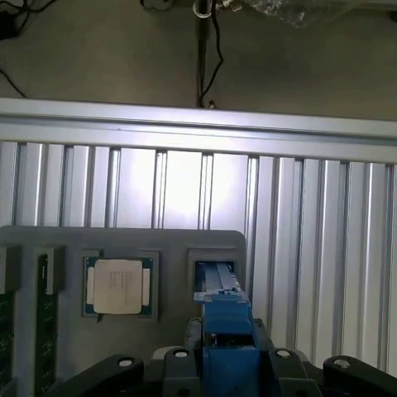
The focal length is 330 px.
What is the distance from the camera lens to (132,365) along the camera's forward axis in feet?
0.297

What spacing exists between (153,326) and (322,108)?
1062 mm

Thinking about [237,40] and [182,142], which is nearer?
[182,142]

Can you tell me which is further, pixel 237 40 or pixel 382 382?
pixel 237 40

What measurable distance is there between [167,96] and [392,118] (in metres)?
0.790

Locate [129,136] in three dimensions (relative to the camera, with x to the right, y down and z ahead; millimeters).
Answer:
(-59, -52, 277)

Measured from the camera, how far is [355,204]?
0.279 m

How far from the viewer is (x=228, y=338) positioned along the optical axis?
0.365ft

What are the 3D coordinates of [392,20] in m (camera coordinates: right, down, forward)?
(0.695, -0.639, 1.160)

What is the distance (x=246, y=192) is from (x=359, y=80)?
3.564 ft

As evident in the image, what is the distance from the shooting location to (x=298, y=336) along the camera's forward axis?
0.890 feet

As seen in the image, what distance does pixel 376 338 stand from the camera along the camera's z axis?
273 mm

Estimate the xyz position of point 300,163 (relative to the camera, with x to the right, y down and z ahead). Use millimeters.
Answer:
(89, -30, 282)

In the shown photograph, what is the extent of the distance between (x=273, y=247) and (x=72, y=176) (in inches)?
7.10

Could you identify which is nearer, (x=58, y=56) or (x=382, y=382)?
(x=382, y=382)

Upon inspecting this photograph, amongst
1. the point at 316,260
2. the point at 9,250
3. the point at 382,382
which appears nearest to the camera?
the point at 382,382

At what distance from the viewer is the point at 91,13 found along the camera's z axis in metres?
1.124

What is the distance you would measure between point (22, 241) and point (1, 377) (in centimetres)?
10.5

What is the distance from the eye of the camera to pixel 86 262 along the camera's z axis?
0.833ft

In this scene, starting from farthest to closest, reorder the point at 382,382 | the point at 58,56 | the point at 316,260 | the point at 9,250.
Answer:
the point at 58,56, the point at 316,260, the point at 9,250, the point at 382,382

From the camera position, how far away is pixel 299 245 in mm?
276

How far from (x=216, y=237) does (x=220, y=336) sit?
15.6cm

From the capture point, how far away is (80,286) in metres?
0.261
